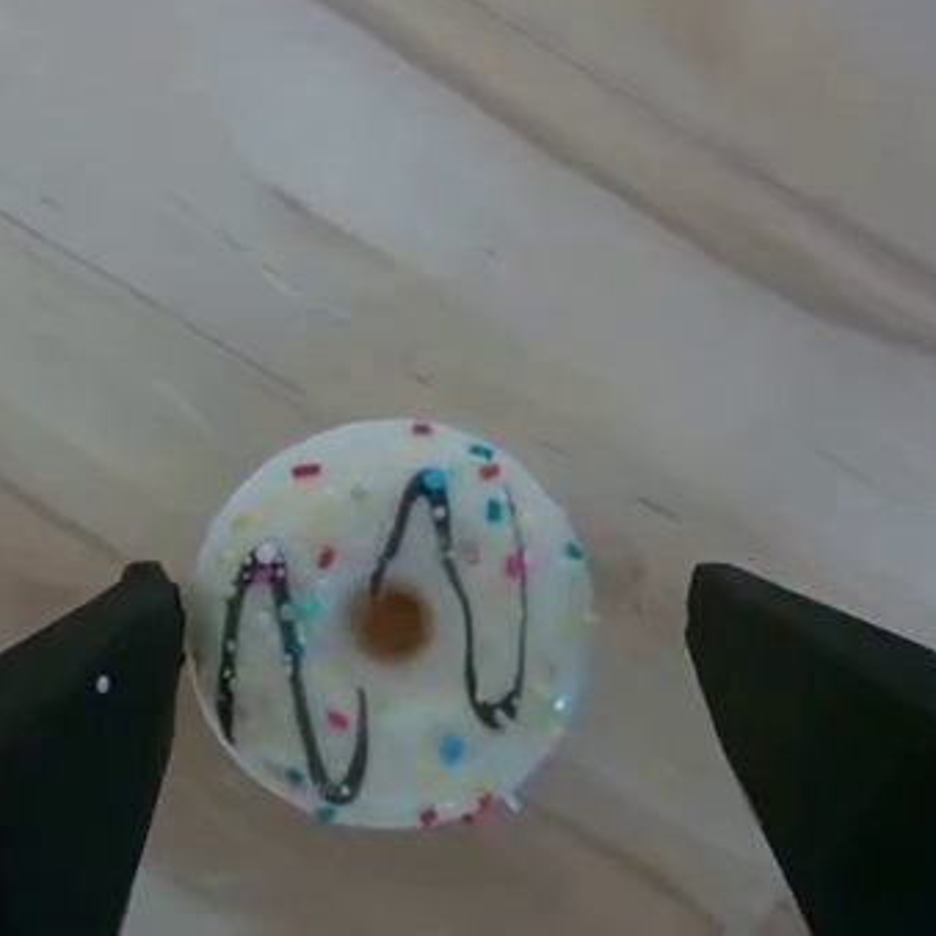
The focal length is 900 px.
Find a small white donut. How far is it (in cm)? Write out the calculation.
Position in the image: (393, 622)
Opposite edges: (390, 421), (390, 826)
Size in pixels = 826 - 421 = 405 px
True size: about 4.8 cm
Distance = focal length * true size / size in pixels = 900 * 4.8 / 405 = 10.7 cm
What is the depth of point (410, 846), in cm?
12.1
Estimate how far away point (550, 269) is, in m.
0.120
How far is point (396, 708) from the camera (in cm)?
10.5
